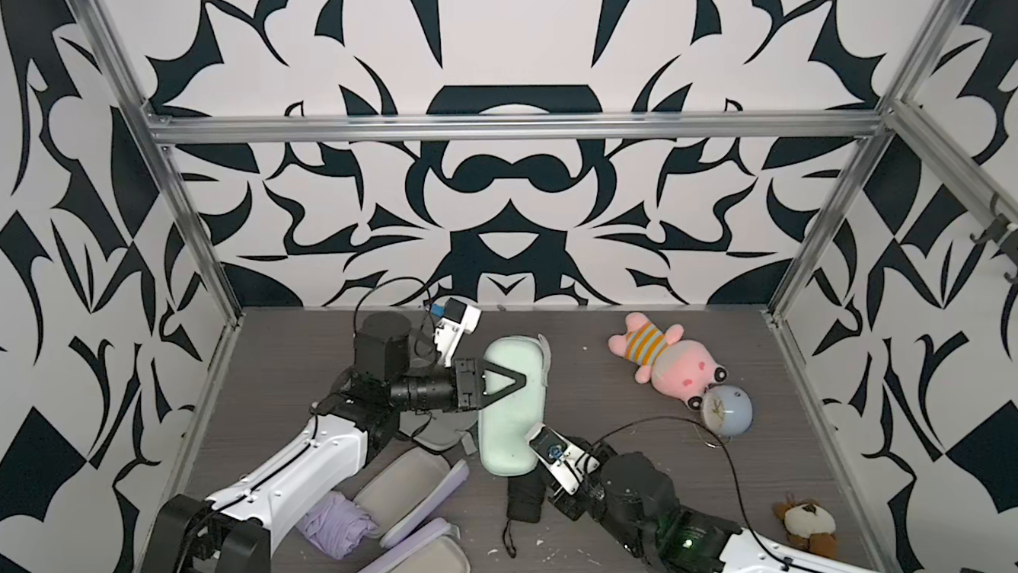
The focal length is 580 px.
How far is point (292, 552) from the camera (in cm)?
89.8
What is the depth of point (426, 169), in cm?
103.3
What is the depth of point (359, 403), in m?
0.656
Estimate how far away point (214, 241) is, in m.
1.137
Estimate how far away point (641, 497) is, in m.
0.585
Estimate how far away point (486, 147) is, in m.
0.993
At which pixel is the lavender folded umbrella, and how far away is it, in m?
(333, 520), 0.870 m
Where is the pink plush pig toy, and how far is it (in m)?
(662, 357), 1.070 m
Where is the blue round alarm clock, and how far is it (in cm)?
(727, 411), 97.3 cm
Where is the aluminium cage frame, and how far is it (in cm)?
(880, 129), 93.6 cm
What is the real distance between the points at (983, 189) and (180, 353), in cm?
129.3
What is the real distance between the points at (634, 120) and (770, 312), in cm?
55.4
